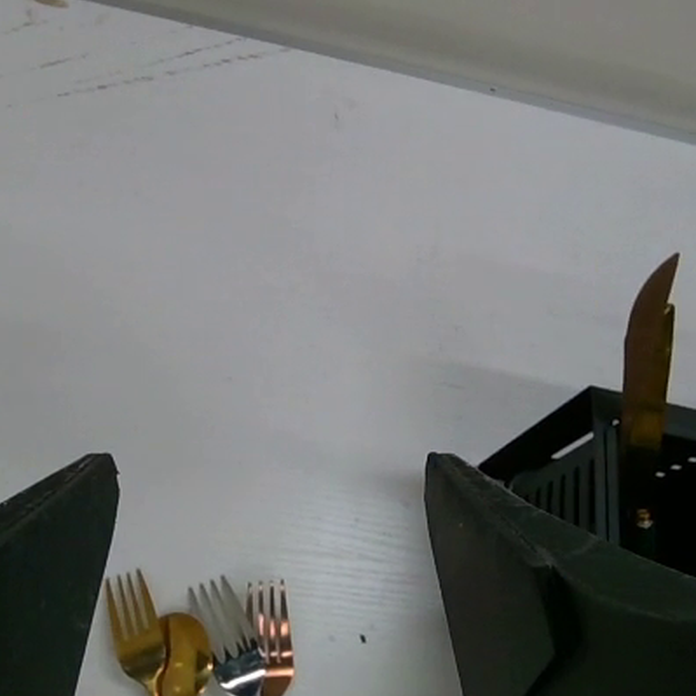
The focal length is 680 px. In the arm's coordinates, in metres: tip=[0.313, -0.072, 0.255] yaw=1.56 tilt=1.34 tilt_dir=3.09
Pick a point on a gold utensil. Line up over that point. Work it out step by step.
Gold utensil: pixel (138, 635)
Spot straight below the gripper: (204, 617)
Gap right in the picture: about -0.033 m
Gap up in the picture: about -0.011 m
Picture right, in the arm's axes = (cos(yaw), sin(yaw)) = (cos(1.56), sin(1.56)) = (0.011, 1.000)
Picture up, in the arm's axes = (-sin(yaw), cos(yaw)) = (-1.000, 0.011)
Move = gap right * picture right + gap up * picture up = -0.033 * (0.011, 1.000) + (-0.011) * (-1.000, 0.011) = (0.011, -0.033) m
New position = tip + move = (0.313, -0.072) + (0.011, -0.033) = (0.324, -0.105) m
Distance to move = sqrt(0.011^2 + (-0.033)^2) = 0.035 m
Lined up to begin with (within 0.02 m)? 0.035 >= 0.02, so no
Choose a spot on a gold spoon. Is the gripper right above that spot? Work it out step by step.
Gold spoon: pixel (185, 679)
Spot straight below the gripper: (204, 617)
Gap right in the picture: about -0.008 m
Gap up in the picture: about -0.032 m
Picture right, in the arm's axes = (cos(yaw), sin(yaw)) = (cos(1.56), sin(1.56)) = (0.011, 1.000)
Picture up, in the arm's axes = (-sin(yaw), cos(yaw)) = (-1.000, 0.011)
Move = gap right * picture right + gap up * picture up = -0.008 * (0.011, 1.000) + (-0.032) * (-1.000, 0.011) = (0.032, -0.008) m
New position = tip + move = (0.313, -0.072) + (0.032, -0.008) = (0.345, -0.080) m
Distance to move = sqrt(0.032^2 + (-0.008)^2) = 0.033 m
Lined up (within 0.02 m)? 0.033 >= 0.02, so no
